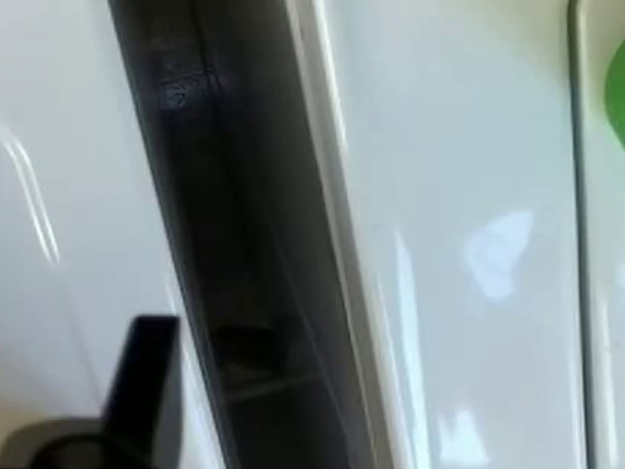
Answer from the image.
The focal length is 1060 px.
Q: Need the closer of the spot at pixel (348, 111) and the spot at pixel (364, 399) to the camera.
A: the spot at pixel (348, 111)
Q: quick q: the spot at pixel (537, 212) farther from cam than the spot at pixel (605, 463)? Return a boolean.
A: false
Q: Say the depth of the spot at pixel (497, 173). [millimetres]
A: around 378 millimetres
Q: Depth to the spot at pixel (28, 116), please. [millimetres]
A: around 330 millimetres
Q: How far is the spot at pixel (464, 129) from where the picture was taken in millimetres?
A: around 366 millimetres
Q: I'd like to know the distance between the spot at pixel (497, 173) and the spot at pixel (364, 399). [millimetres]
A: around 108 millimetres
